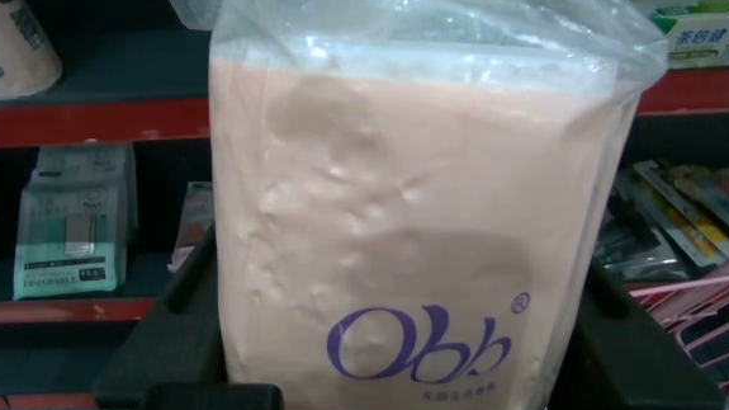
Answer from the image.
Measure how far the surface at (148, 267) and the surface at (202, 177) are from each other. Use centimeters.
21.1 cm
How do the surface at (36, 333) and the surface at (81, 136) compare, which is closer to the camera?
the surface at (81, 136)
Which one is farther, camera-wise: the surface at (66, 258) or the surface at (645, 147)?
the surface at (645, 147)
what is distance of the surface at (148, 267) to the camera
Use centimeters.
76.6 cm
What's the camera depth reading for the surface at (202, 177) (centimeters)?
85.7 cm
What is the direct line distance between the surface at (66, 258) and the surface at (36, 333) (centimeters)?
27.8 cm
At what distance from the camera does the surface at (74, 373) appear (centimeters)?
80.5 cm
